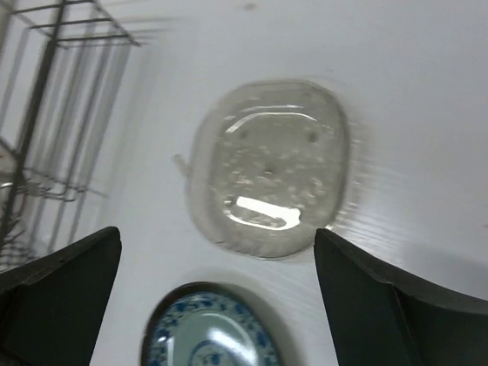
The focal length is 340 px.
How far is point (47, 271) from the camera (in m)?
0.093
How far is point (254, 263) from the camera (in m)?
0.286
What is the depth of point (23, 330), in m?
0.080
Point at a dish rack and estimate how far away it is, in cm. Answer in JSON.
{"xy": [42, 91], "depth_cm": 31.3}
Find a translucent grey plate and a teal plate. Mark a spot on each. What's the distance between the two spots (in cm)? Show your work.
Translucent grey plate: pixel (267, 179), depth ≈ 29.2 cm
Teal plate: pixel (208, 351), depth ≈ 29.3 cm
Difference in the image plane ≈ 15.7 cm
Depth difference = 29.3 - 29.2 = 0.1 cm
Straight-line distance = sqrt(difference in the image plane^2 + depth difference^2) = sqrt(15.7^2 + 0.1^2) = 15.7 cm
